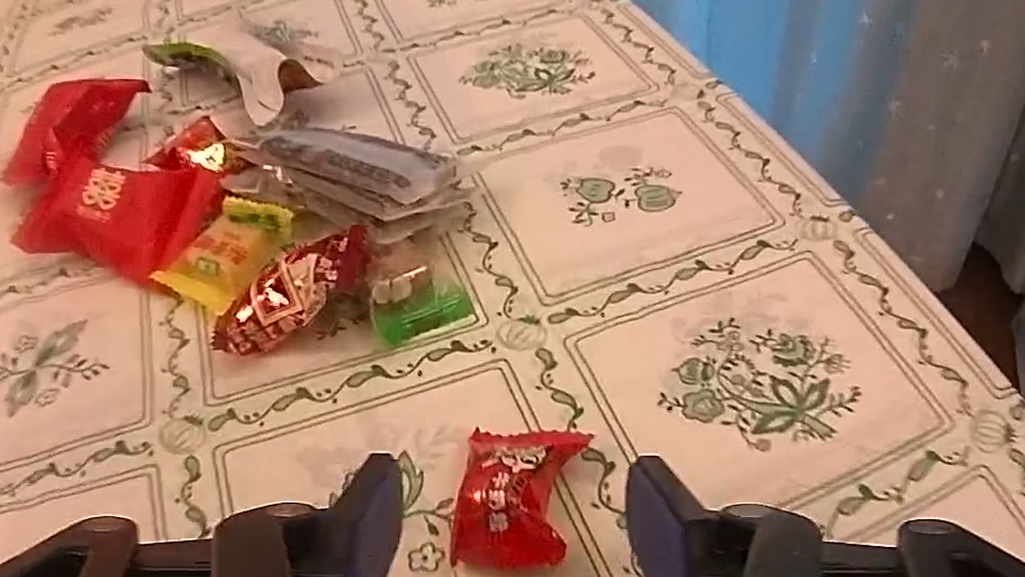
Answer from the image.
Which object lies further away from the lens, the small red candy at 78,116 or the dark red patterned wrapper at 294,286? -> The small red candy.
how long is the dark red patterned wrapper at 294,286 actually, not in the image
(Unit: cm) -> 5.5 centimetres.
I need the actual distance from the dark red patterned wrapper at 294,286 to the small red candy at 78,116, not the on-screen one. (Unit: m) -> 0.153 metres.
